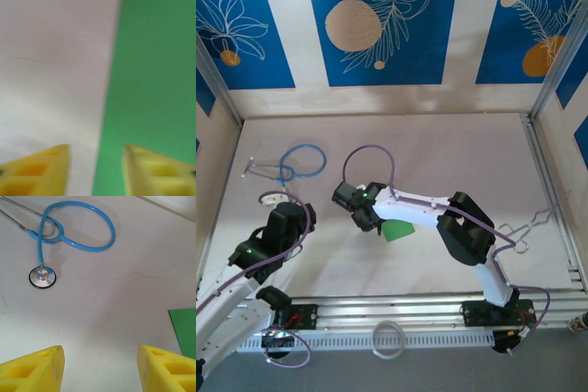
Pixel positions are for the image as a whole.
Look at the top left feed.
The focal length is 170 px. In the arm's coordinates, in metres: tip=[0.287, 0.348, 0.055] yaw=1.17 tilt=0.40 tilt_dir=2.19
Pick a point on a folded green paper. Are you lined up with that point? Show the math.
Folded green paper: at (165, 75)
Where the gripper would land: (86, 129)
Error right in the picture ≈ 0.065 m
Error up in the picture ≈ 0.042 m
Picture right, in the arm's axes = (cos(yaw), sin(yaw)) = (cos(1.17), sin(1.17)) = (0.390, 0.921)
Picture up, in the arm's axes = (-sin(yaw), cos(yaw)) = (-0.921, 0.390)
Move = error right × picture right + error up × picture up = 0.065 × (0.390, 0.921) + 0.042 × (-0.921, 0.390) = (-0.013, 0.076) m
Target = tip + move = (0.287, 0.348) + (-0.013, 0.076) = (0.274, 0.424) m
Distance to move = √((-0.013)² + 0.076²) = 0.077 m
Lined up (within 0.02 m)? 0.077 ≥ 0.02, so no
